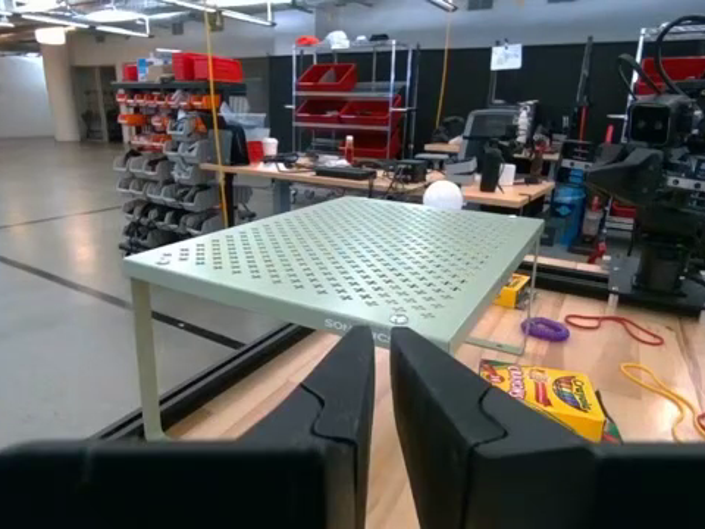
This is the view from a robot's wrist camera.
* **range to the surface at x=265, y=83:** 5.35 metres
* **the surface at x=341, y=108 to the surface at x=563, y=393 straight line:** 4.91 metres
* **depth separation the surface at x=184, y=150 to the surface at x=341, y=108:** 2.07 metres
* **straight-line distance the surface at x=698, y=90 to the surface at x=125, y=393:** 2.07 metres
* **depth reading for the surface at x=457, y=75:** 4.75 metres
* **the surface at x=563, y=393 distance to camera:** 0.41 metres
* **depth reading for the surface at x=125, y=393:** 1.94 metres
